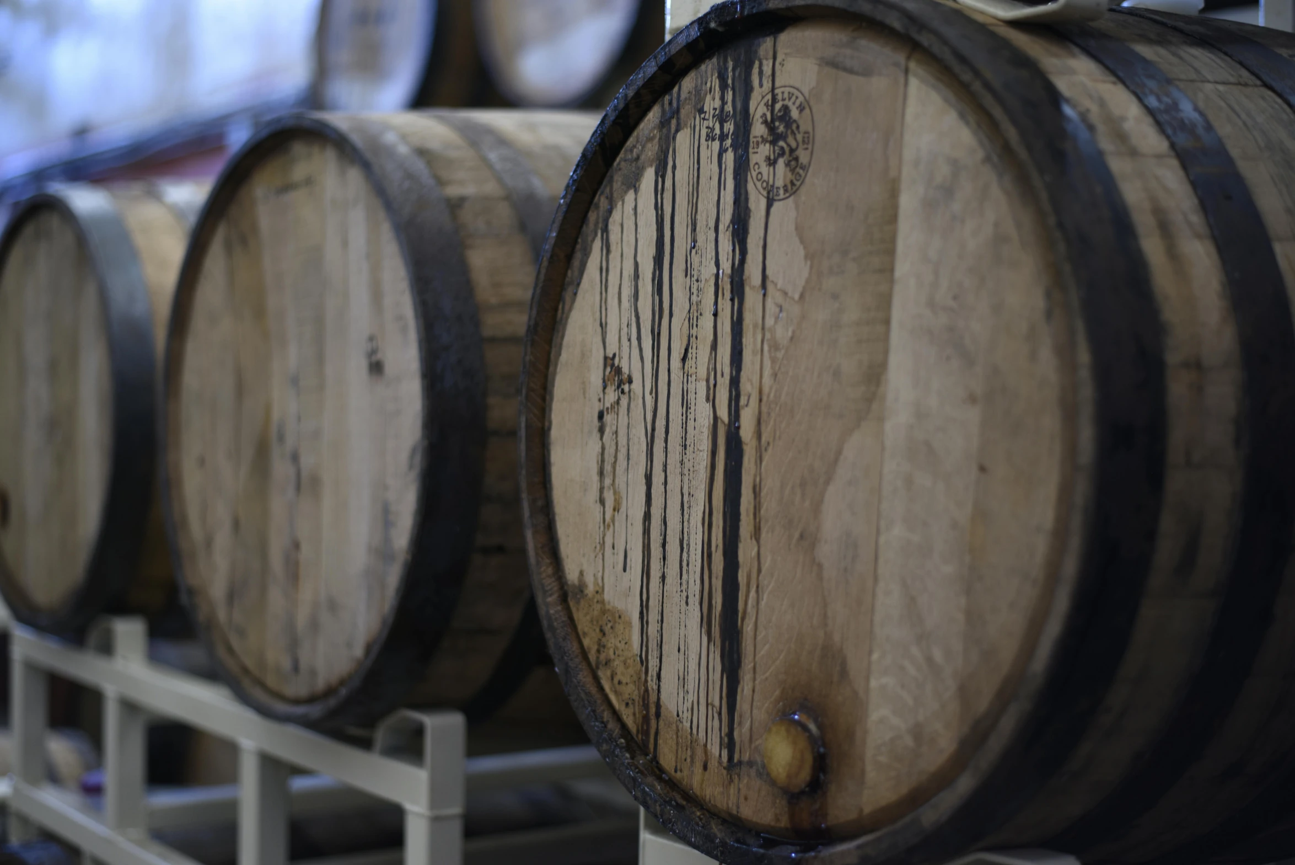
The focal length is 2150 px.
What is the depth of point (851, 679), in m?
1.377
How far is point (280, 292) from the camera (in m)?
2.021
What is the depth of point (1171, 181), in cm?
130.3
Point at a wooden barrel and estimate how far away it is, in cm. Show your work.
Pixel: (360, 412)
Endpoints: (334, 722), (391, 117)
Span in the image = sqrt((391 - 334)**2 + (722 - 117)**2) = 608 px
Real span ~ 54.0 cm
Distance = focal length * real span / span in the image = 2150 * 54.0 / 608 = 191.0 cm
